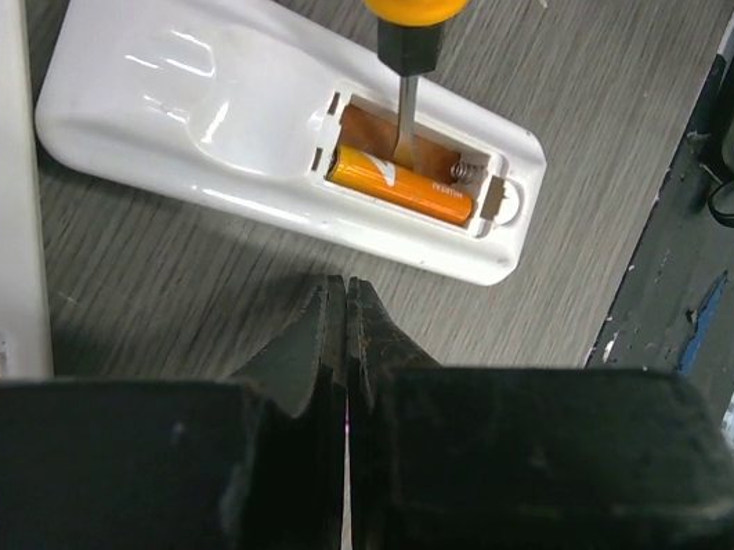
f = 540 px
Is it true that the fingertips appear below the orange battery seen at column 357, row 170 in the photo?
Yes.

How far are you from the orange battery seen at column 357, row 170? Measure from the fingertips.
Roughly 0.04 meters.

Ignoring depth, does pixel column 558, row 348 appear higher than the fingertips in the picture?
No.

